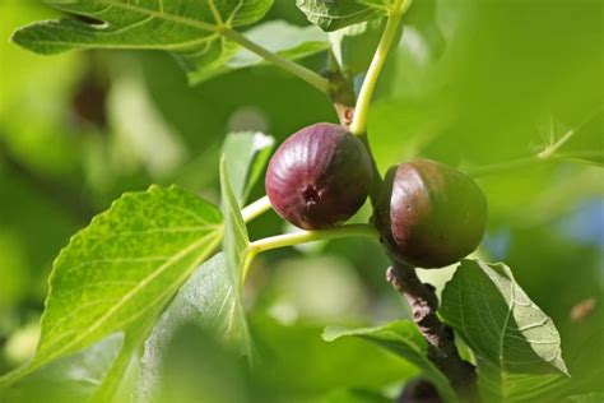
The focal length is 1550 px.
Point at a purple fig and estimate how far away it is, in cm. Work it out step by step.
Pixel: (319, 176)
Edges: (279, 214), (358, 139)
Size in the image = sqrt((358 - 279)**2 + (214 - 139)**2) = 109 px
Real size ~ 4.3 cm
Distance = focal length * real size / size in the image = 1550 * 4.3 / 109 = 61.1 cm
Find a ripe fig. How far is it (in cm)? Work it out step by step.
Pixel: (430, 213)
Edges: (381, 193), (483, 235)
Size in the image = sqrt((483 - 381)**2 + (235 - 193)**2) = 110 px
Real size ~ 4.3 cm
Distance = focal length * real size / size in the image = 1550 * 4.3 / 110 = 60.6 cm
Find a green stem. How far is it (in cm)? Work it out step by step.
Pixel: (306, 239)
Edges: (247, 250), (375, 228)
Size in the image = sqrt((375 - 247)**2 + (250 - 228)**2) = 130 px
Real size ~ 5.3 cm
Distance = focal length * real size / size in the image = 1550 * 5.3 / 130 = 63.2 cm
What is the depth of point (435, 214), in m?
0.60
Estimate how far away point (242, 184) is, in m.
0.80
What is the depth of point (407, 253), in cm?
60.7
